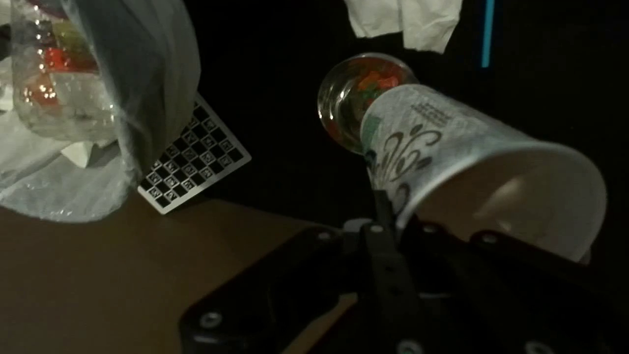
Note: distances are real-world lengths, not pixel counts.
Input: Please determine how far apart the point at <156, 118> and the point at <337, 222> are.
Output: 0.419 m
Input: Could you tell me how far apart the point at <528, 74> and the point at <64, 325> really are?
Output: 0.648 m
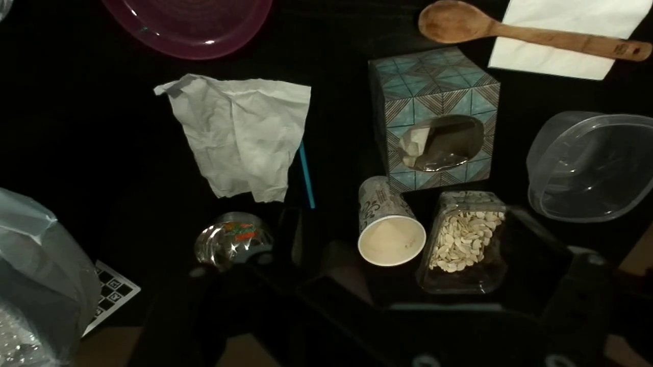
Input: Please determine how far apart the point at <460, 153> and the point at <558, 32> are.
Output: 0.206 m
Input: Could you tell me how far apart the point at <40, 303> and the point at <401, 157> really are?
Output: 0.349 m
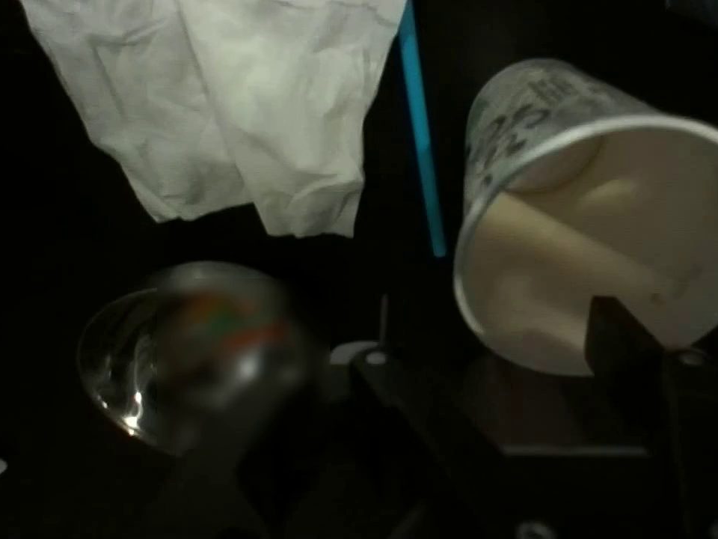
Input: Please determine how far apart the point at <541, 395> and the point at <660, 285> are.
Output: 0.138 m
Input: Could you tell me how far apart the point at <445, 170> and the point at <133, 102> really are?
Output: 0.143 m
